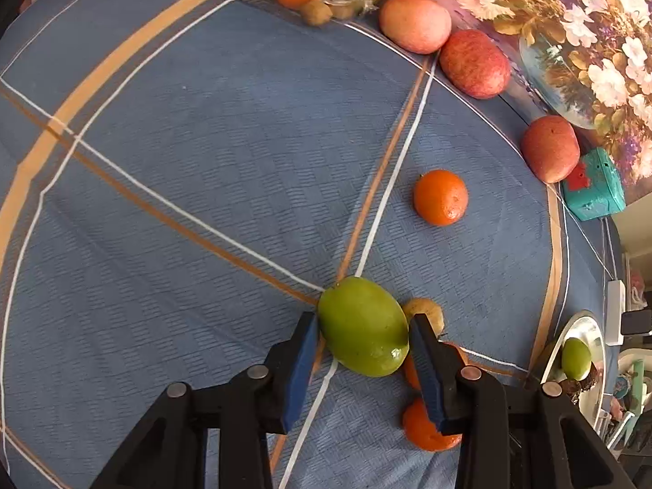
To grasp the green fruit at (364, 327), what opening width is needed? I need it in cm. ~4 centimetres
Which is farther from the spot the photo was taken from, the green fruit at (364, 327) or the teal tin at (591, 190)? the teal tin
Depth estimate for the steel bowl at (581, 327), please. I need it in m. ~0.22 metres
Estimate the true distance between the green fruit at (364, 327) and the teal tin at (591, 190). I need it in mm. ~346 millimetres
